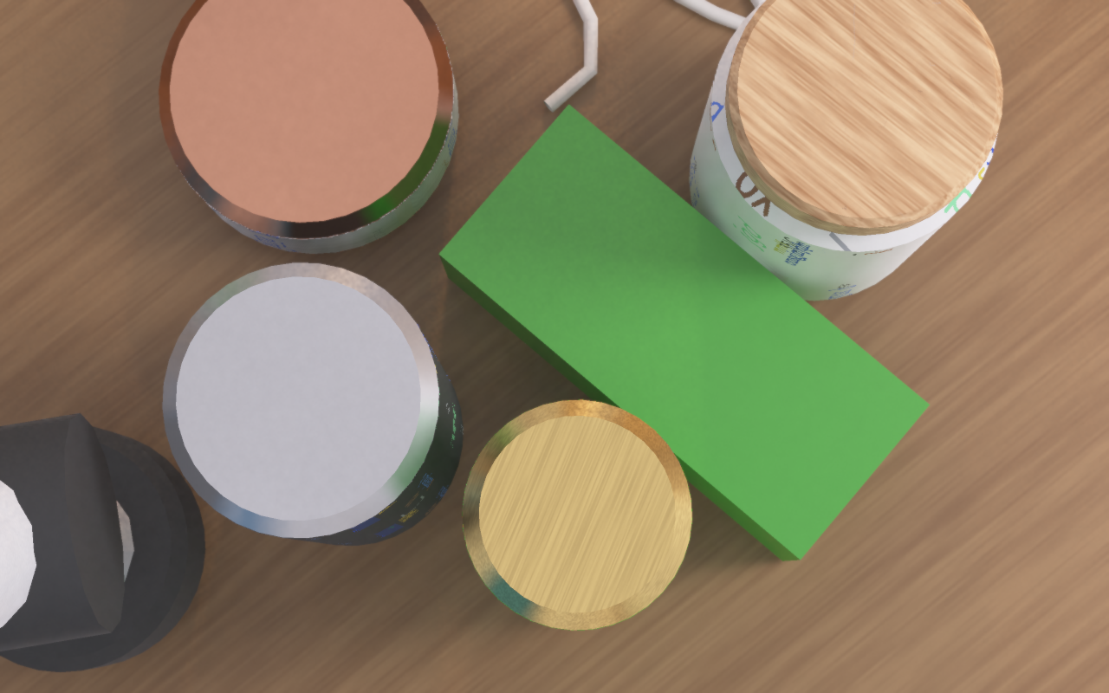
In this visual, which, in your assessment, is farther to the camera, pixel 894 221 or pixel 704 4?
pixel 704 4

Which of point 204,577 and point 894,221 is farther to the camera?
point 204,577

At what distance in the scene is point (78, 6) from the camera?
23.78 inches

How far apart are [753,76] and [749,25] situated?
13mm

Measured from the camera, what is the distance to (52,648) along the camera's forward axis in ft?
1.79

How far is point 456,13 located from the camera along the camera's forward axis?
1.979ft

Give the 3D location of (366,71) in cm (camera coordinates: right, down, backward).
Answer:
(-5.4, -7.9, -56.5)

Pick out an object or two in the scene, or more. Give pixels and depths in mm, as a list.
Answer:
- can [312, 408]: 467 mm

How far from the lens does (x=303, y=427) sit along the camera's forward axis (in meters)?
0.47

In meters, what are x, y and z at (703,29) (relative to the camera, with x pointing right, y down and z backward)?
(0.046, -0.097, -0.602)

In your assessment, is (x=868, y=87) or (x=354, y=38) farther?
(x=354, y=38)

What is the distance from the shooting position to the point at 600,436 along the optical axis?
17.86 inches

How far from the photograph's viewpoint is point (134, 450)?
556mm

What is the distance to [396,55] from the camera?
22.27 inches

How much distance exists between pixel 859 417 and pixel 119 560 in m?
0.20

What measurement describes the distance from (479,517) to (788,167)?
0.12 meters

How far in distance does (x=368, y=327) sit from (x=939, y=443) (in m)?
0.20

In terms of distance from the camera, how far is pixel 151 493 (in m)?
0.55
